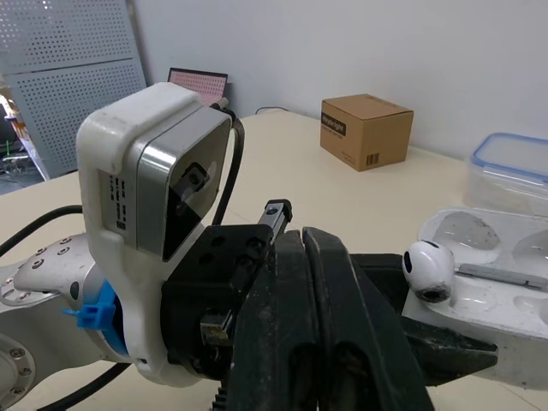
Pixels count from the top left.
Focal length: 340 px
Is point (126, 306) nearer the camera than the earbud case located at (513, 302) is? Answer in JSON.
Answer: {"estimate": false}
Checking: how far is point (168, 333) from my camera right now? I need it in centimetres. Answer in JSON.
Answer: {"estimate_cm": 13.4}
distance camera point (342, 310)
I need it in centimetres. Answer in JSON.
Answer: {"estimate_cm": 6.2}
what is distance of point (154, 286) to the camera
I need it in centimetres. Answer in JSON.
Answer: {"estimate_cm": 13.2}
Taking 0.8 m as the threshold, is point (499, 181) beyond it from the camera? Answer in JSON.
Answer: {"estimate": false}
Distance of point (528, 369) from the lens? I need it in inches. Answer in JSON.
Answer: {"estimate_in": 3.8}
